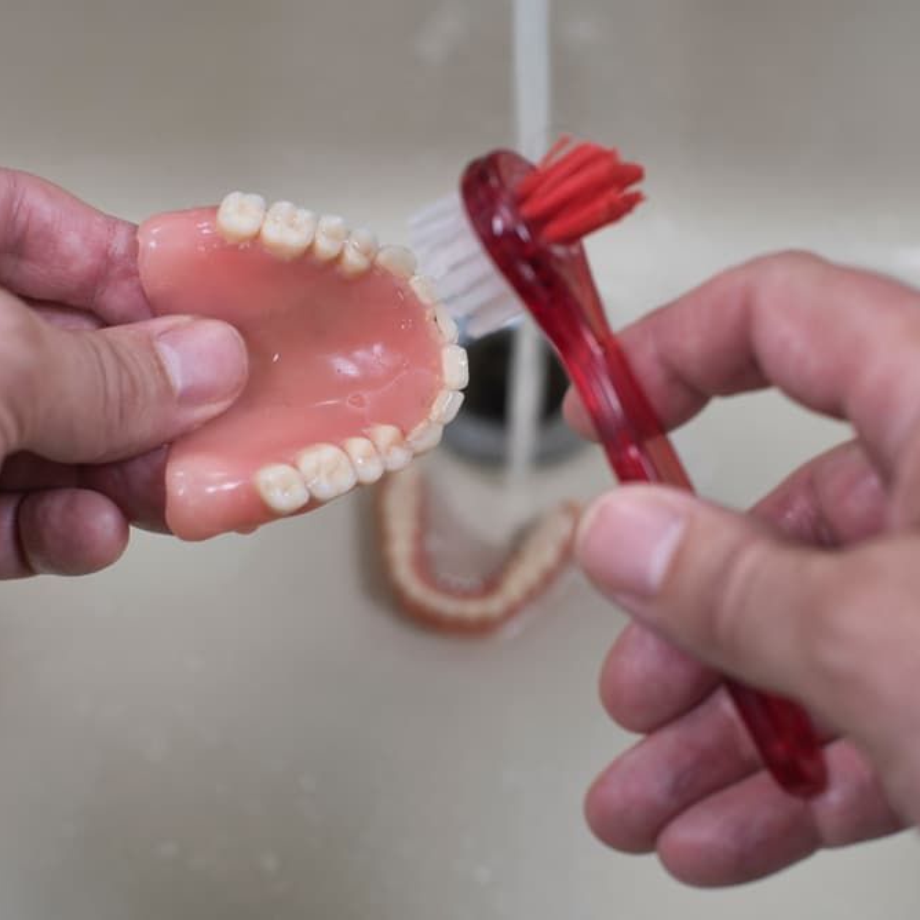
range to the toothbrush handle seen at (x=664, y=464) (cm):
34.1
the red toothbrush seen at (x=561, y=294) distance from lens (cm):
35.2
depth reading for the toothbrush head seen at (x=522, y=229) (cm):
34.7
